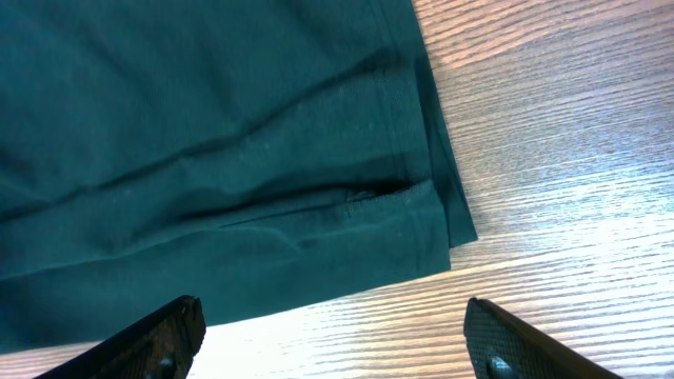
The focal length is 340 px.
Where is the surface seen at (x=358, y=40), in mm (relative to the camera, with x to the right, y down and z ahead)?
(13, -79, 182)

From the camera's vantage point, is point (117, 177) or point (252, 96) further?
point (117, 177)

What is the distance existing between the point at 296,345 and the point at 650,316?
23.2cm

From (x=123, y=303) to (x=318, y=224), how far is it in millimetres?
184

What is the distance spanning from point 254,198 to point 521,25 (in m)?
0.18

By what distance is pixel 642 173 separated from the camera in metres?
0.18

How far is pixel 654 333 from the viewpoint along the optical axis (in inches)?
8.27

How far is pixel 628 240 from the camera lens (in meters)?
0.19

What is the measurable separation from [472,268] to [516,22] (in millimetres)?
142

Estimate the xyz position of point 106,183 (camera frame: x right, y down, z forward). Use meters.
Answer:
(-0.161, -0.003, 0.240)

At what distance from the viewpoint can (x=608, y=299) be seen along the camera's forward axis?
208mm

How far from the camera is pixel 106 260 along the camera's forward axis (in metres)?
0.26

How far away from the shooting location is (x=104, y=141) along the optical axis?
229mm

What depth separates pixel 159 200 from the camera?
0.24 meters

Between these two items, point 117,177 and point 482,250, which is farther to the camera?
point 117,177

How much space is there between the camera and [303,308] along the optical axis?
0.810 feet

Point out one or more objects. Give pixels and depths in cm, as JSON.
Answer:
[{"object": "hem", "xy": [317, 212], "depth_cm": 21.8}]
